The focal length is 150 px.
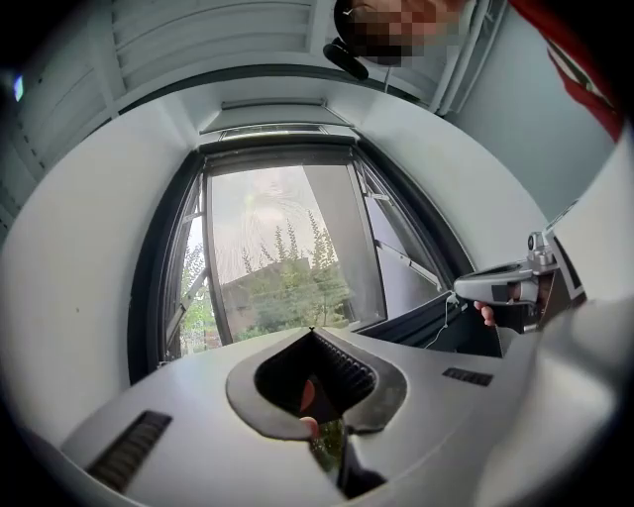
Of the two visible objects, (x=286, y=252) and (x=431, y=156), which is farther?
(x=286, y=252)

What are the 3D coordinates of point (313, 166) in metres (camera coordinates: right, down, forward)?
(-0.004, -0.404, 0.633)

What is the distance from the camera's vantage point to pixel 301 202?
1.987 feet

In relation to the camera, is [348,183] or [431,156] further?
[348,183]

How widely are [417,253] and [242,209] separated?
66.0 centimetres

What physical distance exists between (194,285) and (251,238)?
26.1 centimetres

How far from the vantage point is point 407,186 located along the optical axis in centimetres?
42.5

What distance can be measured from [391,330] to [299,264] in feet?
1.330

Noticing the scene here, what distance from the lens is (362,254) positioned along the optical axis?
0.650 m

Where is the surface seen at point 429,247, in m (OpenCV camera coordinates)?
(0.314, -0.019, 0.350)

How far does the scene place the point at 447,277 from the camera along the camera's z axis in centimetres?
30.5

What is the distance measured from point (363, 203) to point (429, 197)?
0.942 feet

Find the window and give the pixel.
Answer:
(278, 249)

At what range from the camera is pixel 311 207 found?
2.014ft

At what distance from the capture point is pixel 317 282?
1.952 ft

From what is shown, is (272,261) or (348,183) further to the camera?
(348,183)

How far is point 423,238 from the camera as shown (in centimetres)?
36.4

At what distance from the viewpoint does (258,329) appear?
526 millimetres
